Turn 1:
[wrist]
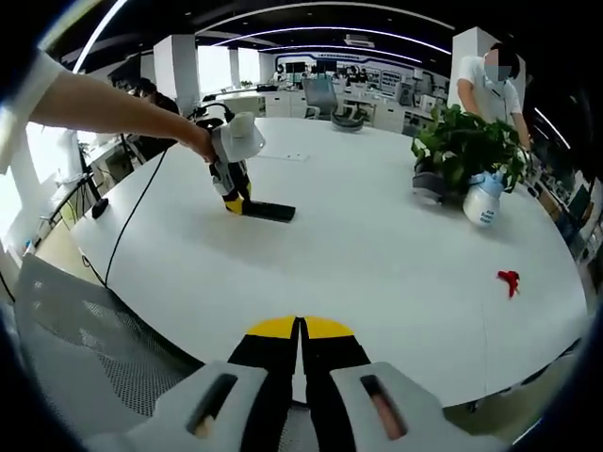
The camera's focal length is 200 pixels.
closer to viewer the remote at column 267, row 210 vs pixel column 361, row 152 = remote at column 267, row 210
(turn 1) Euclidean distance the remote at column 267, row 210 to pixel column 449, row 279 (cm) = 38
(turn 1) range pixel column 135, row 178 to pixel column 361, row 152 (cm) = 91
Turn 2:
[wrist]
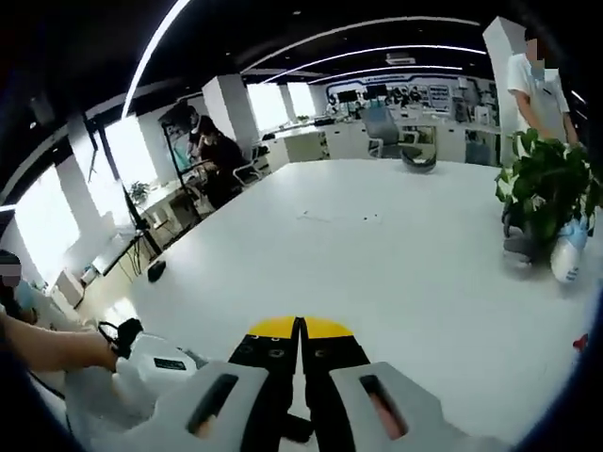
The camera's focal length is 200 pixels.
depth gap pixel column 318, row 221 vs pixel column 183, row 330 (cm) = 24
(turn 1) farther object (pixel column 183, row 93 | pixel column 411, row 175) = pixel column 183, row 93
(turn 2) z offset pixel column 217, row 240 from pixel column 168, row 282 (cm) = 14
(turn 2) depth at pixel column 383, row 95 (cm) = 407
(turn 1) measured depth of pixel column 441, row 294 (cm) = 26
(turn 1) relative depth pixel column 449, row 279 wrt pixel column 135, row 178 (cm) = -31
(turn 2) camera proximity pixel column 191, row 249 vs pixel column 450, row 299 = pixel column 450, row 299
